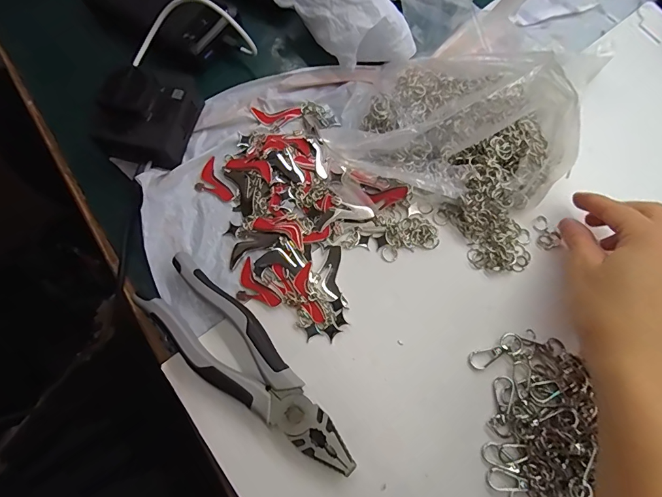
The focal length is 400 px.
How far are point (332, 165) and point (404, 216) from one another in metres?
0.075

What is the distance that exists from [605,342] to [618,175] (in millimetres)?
188

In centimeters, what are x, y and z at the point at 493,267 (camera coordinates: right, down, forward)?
(12.5, 1.5, 31.1)

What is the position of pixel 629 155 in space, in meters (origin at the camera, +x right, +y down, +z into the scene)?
(0.259, -0.081, 0.350)

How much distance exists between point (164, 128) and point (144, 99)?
2.8 centimetres

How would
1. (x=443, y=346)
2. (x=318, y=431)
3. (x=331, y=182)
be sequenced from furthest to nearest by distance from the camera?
(x=331, y=182), (x=443, y=346), (x=318, y=431)

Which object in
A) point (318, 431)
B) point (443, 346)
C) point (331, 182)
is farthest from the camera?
point (331, 182)

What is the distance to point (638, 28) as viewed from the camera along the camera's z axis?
1.283 feet

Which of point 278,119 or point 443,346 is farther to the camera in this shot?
point 278,119

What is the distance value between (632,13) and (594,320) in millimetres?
345

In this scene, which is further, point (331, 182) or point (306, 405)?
point (331, 182)

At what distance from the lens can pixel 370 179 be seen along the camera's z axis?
0.340 m

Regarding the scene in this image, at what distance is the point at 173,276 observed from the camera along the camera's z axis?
31.5 cm

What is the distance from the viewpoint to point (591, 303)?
0.243 metres

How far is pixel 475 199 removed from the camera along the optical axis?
30.5cm

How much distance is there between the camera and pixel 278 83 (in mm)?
371

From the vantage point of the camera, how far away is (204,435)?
0.275 metres

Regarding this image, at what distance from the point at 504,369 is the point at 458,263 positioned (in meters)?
0.084

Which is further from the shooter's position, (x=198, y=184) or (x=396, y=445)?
(x=198, y=184)

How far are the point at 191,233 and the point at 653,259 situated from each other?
0.317 metres

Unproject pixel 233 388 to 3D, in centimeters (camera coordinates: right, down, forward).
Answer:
(-6.8, 9.7, 27.5)

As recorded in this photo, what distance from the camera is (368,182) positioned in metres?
0.340

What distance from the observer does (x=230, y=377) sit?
27.7cm
